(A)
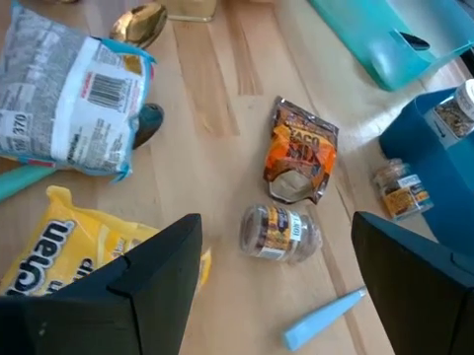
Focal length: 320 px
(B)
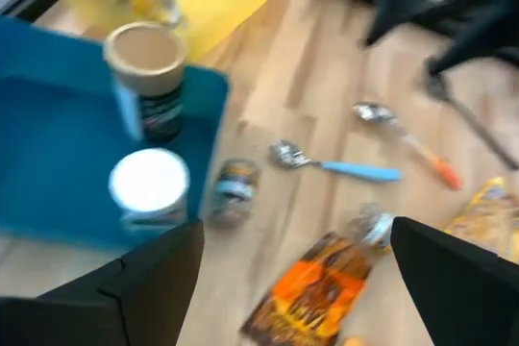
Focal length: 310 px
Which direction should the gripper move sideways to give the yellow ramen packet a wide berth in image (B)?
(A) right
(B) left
B
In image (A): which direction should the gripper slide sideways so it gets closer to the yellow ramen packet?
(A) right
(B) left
B
